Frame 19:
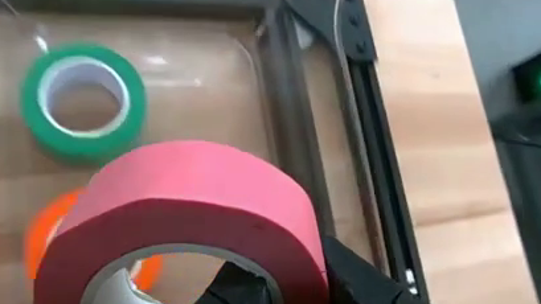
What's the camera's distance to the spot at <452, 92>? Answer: Around 34.0 cm.
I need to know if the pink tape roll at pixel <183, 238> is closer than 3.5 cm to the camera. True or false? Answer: False.
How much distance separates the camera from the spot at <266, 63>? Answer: The spot at <266, 63> sits about 28.7 cm away.
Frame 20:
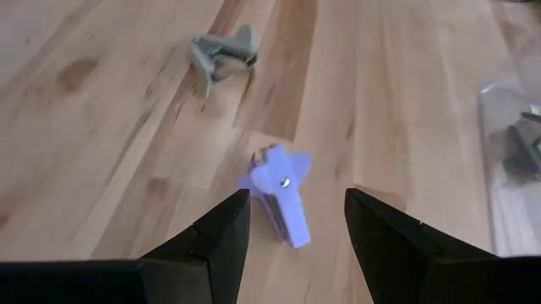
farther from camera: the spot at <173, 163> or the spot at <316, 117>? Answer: Probably the spot at <316, 117>.
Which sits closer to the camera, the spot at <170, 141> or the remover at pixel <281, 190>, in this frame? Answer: The closer one is the remover at pixel <281, 190>.
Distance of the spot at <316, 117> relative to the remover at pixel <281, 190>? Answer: It's about 8.8 cm.
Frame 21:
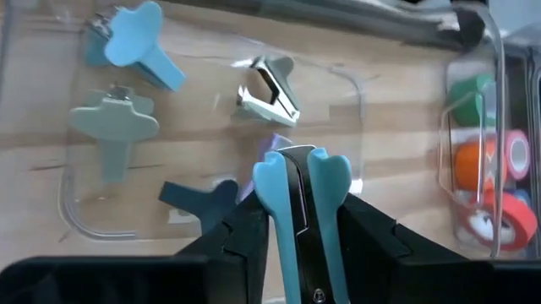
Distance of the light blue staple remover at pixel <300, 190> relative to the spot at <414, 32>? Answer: ~28.2 cm
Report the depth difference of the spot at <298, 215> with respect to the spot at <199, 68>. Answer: Approximately -10.4 cm.
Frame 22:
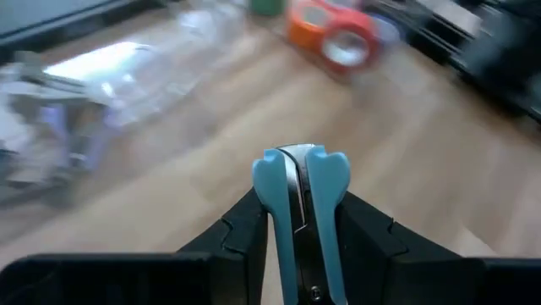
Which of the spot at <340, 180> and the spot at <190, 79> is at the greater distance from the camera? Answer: The spot at <190, 79>, I'd say.
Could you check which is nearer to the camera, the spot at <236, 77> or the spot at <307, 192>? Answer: The spot at <307, 192> is in front.
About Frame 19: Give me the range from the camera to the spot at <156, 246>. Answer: Estimated at 7.7 cm.
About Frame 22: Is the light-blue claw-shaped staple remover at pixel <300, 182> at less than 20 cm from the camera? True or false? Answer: True.
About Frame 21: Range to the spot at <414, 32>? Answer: Approximately 29.0 cm.
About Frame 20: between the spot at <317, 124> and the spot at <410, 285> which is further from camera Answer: The spot at <317, 124> is farther.
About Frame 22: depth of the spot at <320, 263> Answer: Approximately 8.4 cm.
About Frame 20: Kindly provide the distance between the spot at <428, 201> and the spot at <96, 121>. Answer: They're about 22.4 cm apart.
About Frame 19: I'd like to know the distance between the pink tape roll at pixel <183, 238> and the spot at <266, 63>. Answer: Around 22.3 cm.
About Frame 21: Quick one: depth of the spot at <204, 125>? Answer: It's about 19.5 cm away.
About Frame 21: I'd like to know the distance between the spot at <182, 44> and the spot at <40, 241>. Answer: About 14.7 cm.
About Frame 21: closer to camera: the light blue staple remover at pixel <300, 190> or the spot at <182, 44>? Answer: Should be the light blue staple remover at pixel <300, 190>.
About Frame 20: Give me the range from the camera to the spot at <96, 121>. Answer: I'd estimate 16.7 cm.
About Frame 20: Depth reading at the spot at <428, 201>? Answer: Its depth is about 18.9 cm.
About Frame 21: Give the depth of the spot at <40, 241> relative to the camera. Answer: It's about 15.1 cm away.
